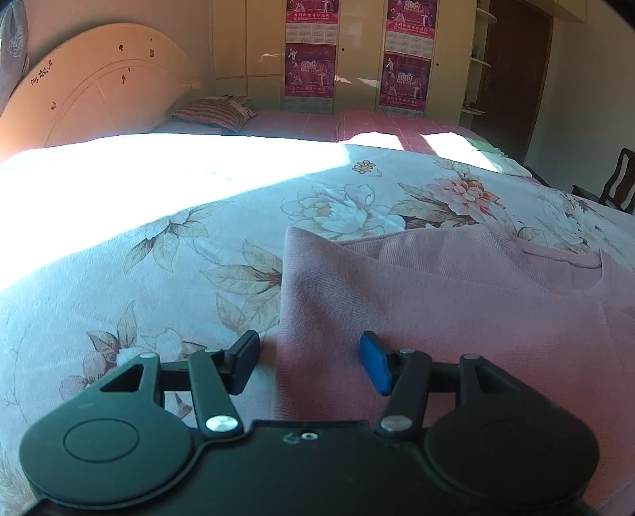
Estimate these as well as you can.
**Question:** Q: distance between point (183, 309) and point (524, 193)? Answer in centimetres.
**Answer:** 42.2 cm

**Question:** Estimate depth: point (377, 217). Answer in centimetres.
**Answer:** 25.0 cm from the camera.

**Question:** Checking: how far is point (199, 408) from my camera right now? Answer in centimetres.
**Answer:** It's roughly 6.6 cm from the lens.

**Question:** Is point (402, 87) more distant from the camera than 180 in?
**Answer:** No

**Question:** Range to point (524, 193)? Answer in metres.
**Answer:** Its depth is about 0.319 m.

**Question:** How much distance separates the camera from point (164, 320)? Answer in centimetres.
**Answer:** Estimated at 16.3 cm.

